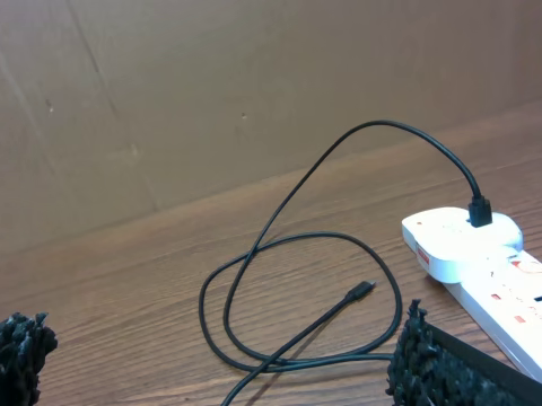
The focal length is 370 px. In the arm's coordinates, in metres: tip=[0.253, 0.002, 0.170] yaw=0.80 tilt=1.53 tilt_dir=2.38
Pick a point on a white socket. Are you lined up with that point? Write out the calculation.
White socket: at (497, 271)
Going straight down, the gripper lands: below the picture
Error right in the picture ≈ 0.169 m
Error up in the picture ≈ 0.156 m
Picture right, in the arm's axes = (cos(yaw), sin(yaw)) = (cos(0.80), sin(0.80)) = (0.697, 0.717)
Picture up, in the arm's axes = (-sin(yaw), cos(yaw)) = (-0.717, 0.697)
Move = error right · picture right + error up · picture up = 0.169 · (0.697, 0.717) + 0.156 · (-0.717, 0.697) = (0.006, 0.230) m
New position = tip + move = (0.253, 0.002) + (0.006, 0.230) = (0.259, 0.232) m
Distance to move = √(0.006² + 0.230²) = 0.230 m
Lined up (within 0.02 m)? 0.230 ≥ 0.02, so no
